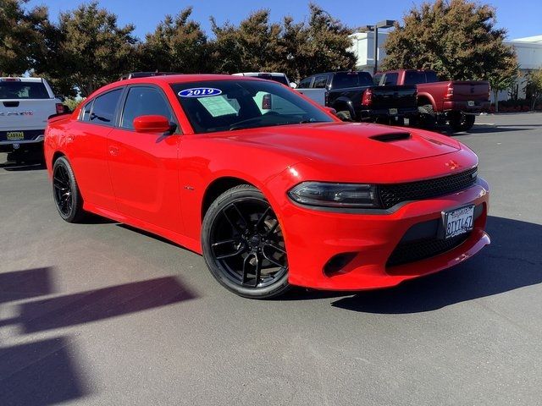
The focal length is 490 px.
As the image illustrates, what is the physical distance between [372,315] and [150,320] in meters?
1.45

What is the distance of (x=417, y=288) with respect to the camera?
11.6ft

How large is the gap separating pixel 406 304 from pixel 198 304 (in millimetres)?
1425

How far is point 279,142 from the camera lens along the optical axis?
3.37 m

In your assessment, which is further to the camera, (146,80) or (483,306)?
(146,80)

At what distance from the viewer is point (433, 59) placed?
28188mm

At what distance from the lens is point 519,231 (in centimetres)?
484

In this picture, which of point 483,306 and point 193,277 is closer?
point 483,306

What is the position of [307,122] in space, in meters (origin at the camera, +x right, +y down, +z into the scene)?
(0.32, -0.71, 4.31)

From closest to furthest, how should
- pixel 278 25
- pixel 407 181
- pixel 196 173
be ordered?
pixel 407 181 < pixel 196 173 < pixel 278 25

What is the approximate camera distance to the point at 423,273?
3.07m

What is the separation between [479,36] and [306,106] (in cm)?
2661

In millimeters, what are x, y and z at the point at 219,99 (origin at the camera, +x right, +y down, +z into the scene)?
(-440, -890, 4211)

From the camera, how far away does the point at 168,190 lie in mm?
3930

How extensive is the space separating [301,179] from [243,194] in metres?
0.51

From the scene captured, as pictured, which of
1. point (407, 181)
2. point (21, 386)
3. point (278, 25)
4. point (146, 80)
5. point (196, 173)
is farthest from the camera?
point (278, 25)

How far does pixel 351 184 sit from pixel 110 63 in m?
20.2

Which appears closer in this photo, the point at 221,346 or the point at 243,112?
the point at 221,346

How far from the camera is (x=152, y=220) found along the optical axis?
13.9 ft

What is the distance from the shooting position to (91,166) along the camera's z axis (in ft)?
16.3

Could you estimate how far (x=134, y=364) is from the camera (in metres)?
2.73

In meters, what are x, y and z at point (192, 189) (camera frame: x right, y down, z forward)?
(-0.59, -0.10, 3.67)

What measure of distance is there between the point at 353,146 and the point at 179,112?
154 cm
